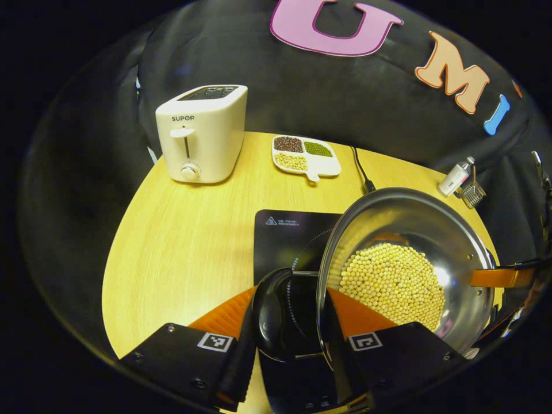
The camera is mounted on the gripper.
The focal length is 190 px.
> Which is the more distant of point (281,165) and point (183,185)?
Point (281,165), by depth.
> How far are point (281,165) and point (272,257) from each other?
approx 22.4 centimetres
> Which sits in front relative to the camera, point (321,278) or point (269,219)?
Point (321,278).
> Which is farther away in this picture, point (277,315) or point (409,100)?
I think point (409,100).
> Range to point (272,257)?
The depth is 18.6 centimetres.
